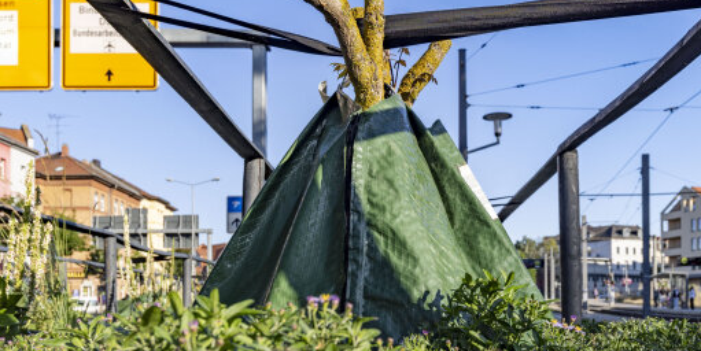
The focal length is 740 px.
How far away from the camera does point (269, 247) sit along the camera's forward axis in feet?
7.49

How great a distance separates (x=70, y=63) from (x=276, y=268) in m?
6.78

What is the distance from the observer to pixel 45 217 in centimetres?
447

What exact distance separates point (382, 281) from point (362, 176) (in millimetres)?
328

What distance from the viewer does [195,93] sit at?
123 inches

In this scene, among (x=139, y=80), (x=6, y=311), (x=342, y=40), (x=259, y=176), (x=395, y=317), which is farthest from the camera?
(x=139, y=80)

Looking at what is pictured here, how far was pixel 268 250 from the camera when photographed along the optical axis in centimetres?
228

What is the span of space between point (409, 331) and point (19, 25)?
25.5 ft

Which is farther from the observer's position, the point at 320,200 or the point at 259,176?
the point at 259,176

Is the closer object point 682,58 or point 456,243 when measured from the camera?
point 456,243

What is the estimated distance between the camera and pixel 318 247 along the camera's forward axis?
2.14 metres

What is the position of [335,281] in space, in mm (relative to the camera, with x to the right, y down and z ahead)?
(-41, 298, 2068)

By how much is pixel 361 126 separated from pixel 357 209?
290 mm

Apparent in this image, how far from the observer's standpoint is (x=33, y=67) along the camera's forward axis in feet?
27.7

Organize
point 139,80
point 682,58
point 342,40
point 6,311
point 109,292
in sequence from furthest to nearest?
point 139,80 → point 109,292 → point 6,311 → point 682,58 → point 342,40

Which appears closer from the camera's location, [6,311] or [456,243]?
[456,243]

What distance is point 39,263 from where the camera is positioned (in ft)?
12.8

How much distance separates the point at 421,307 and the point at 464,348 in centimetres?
19

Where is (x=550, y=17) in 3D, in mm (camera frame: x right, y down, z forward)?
(660, -522, 2394)

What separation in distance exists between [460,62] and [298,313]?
1568 centimetres

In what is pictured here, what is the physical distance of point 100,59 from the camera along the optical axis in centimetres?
813

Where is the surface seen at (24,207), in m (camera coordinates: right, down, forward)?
(-1.77, 0.17, 4.07)

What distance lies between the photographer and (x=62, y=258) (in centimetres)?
481
